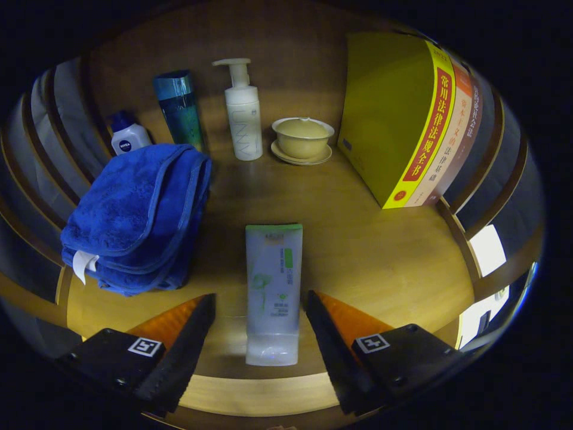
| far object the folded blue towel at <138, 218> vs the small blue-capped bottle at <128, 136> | The small blue-capped bottle |
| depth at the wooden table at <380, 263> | 19.7 centimeters |
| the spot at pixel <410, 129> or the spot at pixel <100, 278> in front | The spot at pixel <100, 278> |
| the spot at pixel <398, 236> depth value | 22.3 centimeters |
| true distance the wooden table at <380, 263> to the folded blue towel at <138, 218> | 24.9 centimeters |
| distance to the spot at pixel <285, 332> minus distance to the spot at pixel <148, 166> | -3.0 centimeters |
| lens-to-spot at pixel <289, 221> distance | 23.3 centimeters |
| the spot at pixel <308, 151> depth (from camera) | 27.9 centimeters |
